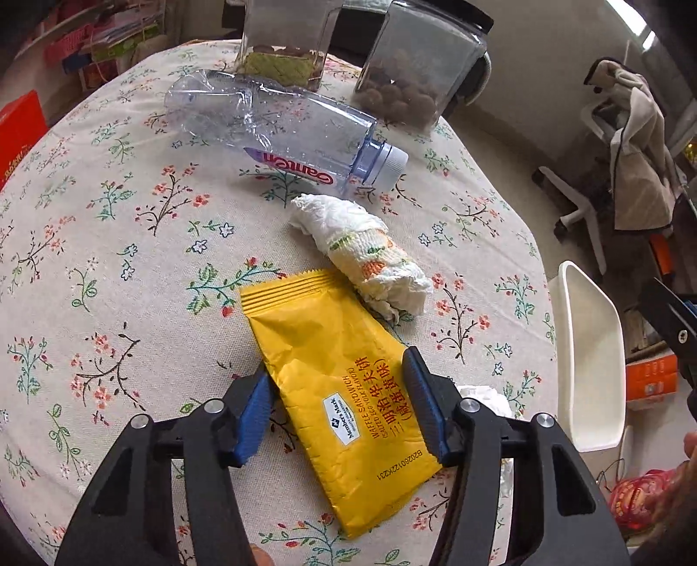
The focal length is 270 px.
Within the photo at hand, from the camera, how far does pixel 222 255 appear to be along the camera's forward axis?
0.438 ft

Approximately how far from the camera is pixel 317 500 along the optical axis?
0.097 metres

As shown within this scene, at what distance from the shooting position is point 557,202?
908 millimetres

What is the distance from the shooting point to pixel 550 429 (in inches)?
2.21

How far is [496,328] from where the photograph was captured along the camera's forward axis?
0.539 feet

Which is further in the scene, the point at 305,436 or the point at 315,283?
the point at 315,283

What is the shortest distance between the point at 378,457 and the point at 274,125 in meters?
0.185

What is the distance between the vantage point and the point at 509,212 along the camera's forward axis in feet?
0.775

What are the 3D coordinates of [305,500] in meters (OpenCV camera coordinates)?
(-0.017, 0.098, 0.096)

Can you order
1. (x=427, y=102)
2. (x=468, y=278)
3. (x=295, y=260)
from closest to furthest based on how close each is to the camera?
(x=295, y=260) < (x=468, y=278) < (x=427, y=102)

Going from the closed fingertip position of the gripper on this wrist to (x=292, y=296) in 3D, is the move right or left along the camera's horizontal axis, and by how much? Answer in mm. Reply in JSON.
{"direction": "left", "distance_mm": 21}

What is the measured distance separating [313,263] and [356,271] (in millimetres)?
30

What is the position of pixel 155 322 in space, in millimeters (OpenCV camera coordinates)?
(-93, 17, 110)

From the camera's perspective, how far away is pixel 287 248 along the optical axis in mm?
145

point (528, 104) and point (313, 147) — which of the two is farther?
point (528, 104)

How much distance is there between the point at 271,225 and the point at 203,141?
0.101m

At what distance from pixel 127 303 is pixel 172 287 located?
2.9 cm

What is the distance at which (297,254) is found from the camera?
0.478ft

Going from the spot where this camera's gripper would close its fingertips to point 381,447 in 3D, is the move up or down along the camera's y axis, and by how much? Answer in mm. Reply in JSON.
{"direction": "down", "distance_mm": 37}

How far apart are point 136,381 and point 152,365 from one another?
0.043 ft

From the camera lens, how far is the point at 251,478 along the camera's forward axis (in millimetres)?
94

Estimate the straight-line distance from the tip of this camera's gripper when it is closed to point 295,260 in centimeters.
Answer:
5.8

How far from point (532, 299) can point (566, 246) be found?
93.9cm

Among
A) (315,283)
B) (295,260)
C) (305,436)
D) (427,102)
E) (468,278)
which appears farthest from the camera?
(427,102)

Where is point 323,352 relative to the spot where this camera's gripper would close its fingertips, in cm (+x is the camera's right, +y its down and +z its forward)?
(-0.8, -0.7, -1.7)

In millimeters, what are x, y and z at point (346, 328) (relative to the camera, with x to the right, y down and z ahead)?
(1, 18, 124)

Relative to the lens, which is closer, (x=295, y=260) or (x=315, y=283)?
(x=315, y=283)
